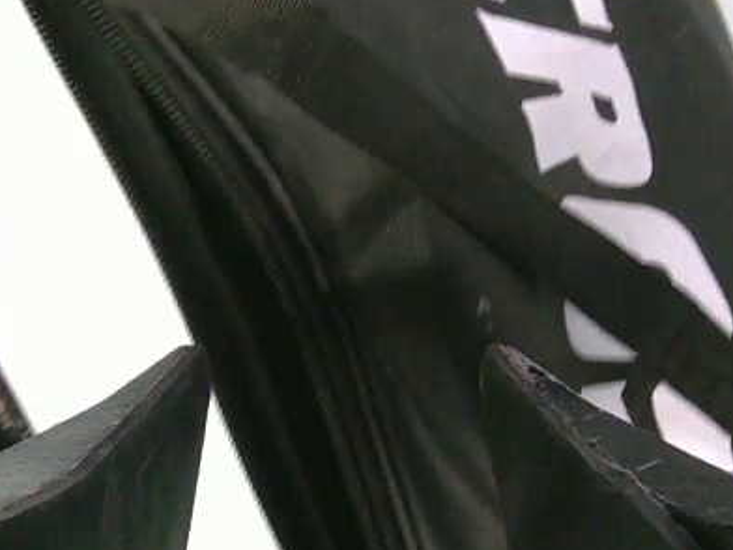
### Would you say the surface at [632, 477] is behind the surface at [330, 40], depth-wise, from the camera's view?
Nope

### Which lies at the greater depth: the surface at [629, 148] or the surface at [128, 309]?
The surface at [128, 309]

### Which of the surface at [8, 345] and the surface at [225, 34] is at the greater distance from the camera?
The surface at [8, 345]

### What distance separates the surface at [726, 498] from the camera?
Around 0.074 metres

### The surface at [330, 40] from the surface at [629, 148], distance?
Around 0.091 metres

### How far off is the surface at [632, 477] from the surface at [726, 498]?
Around 0.011 metres

